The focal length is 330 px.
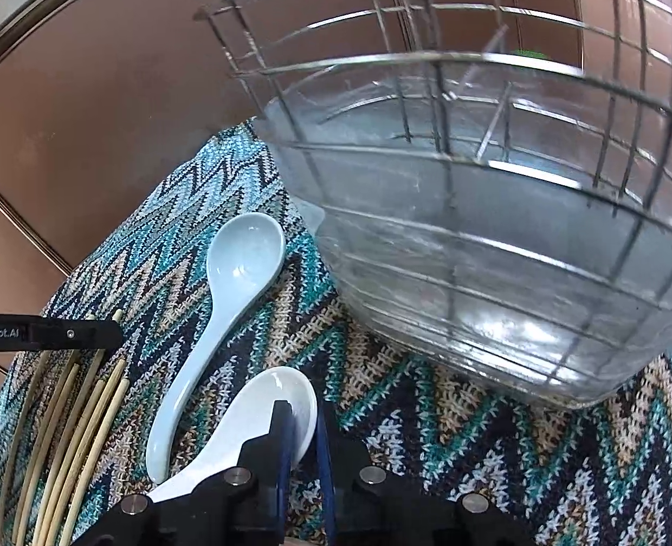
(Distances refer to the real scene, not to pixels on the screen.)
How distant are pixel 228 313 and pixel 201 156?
0.245 m

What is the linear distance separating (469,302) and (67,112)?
408 mm

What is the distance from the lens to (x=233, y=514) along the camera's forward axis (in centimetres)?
5.8

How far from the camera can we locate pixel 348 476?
7.2 cm

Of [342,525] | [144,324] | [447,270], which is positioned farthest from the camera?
[144,324]

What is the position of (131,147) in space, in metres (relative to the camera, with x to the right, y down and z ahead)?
(-0.229, -0.158, 0.316)

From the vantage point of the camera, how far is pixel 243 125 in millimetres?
340

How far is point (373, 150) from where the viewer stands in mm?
69

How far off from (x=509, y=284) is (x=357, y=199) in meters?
0.044

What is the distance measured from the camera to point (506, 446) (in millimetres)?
98

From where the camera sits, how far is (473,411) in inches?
4.37

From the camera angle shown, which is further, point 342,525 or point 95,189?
point 95,189

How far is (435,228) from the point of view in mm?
77

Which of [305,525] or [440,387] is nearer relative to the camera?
[305,525]

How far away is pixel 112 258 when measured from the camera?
249 millimetres

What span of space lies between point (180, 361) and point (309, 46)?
1.270ft

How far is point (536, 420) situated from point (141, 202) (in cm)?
43.8

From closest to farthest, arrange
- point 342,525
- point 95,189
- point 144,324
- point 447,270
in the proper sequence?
point 342,525 < point 447,270 < point 144,324 < point 95,189

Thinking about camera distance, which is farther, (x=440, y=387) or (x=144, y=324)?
(x=144, y=324)

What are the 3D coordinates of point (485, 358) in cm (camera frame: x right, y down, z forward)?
(5.2, 2.8, 10.4)

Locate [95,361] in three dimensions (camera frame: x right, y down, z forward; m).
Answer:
(-0.157, 0.053, 0.171)

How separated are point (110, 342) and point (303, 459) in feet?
0.492

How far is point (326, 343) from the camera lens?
14.7cm
